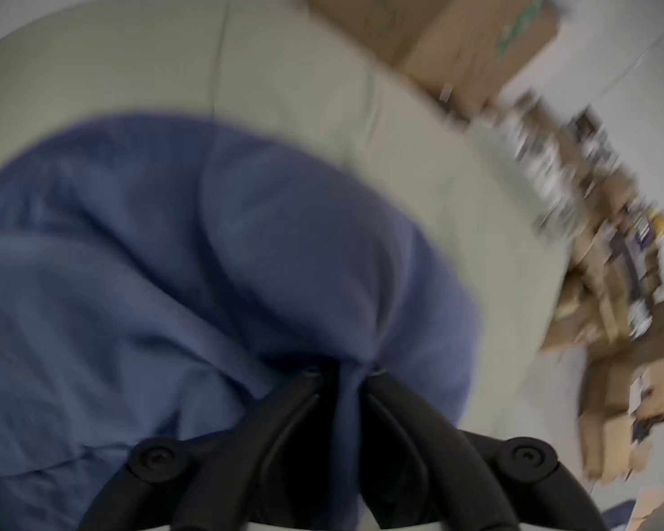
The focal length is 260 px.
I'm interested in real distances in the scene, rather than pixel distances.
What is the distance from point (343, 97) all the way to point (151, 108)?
0.701 feet

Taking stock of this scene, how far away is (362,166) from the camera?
22.3 cm

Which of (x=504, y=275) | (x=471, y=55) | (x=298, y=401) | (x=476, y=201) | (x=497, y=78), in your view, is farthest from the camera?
(x=497, y=78)

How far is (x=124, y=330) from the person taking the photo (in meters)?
0.106

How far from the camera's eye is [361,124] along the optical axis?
253 millimetres

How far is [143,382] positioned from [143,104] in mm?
220

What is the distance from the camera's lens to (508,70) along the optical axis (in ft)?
1.836

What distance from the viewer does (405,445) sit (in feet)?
0.186

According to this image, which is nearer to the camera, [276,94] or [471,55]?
[276,94]

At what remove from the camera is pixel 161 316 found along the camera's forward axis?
111 millimetres

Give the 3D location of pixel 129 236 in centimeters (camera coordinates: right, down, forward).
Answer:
(-12.0, -1.5, 12.1)

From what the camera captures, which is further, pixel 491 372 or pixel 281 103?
pixel 281 103

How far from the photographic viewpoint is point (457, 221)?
0.248 metres

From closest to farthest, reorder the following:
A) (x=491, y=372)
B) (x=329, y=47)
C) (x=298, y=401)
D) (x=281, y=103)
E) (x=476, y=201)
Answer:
(x=298, y=401)
(x=491, y=372)
(x=281, y=103)
(x=476, y=201)
(x=329, y=47)

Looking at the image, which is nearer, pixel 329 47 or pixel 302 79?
pixel 302 79

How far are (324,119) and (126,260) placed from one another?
0.217 meters

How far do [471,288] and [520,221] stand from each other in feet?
0.723

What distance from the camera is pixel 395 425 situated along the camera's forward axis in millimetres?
63

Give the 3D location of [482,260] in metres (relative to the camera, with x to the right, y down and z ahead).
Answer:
(0.158, -0.003, 0.239)

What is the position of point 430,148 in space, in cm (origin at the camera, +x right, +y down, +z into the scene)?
(12.8, -15.2, 29.3)

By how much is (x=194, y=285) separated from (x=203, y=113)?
0.502 ft

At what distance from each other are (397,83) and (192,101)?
341 mm

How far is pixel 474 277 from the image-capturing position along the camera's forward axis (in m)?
0.223
